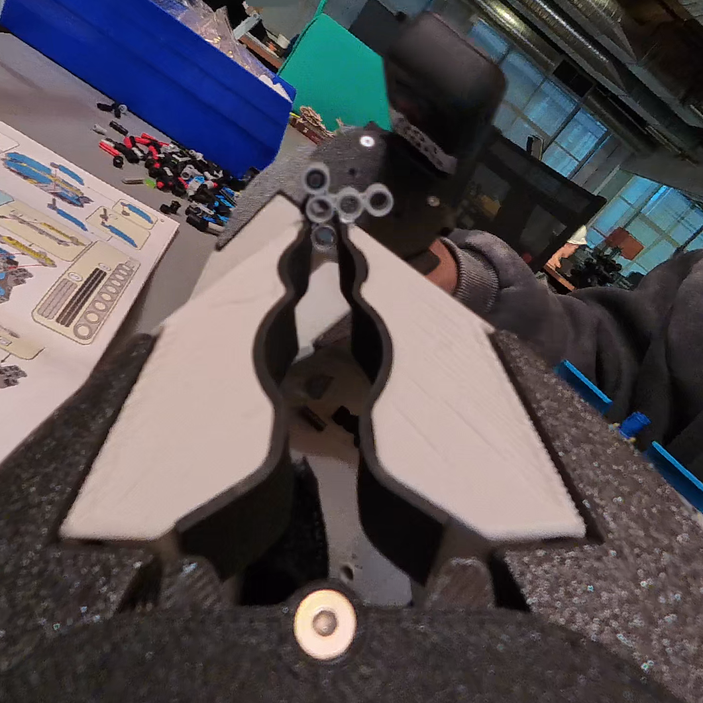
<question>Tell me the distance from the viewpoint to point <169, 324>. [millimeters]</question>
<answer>96 mm</answer>
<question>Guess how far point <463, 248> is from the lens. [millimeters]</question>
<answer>359 mm</answer>
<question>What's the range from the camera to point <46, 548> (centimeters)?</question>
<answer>6 cm</answer>
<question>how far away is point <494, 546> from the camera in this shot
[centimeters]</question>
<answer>7 cm</answer>
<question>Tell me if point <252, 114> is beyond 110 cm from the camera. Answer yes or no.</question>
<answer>no</answer>
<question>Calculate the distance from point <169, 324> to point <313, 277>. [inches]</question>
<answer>6 in</answer>
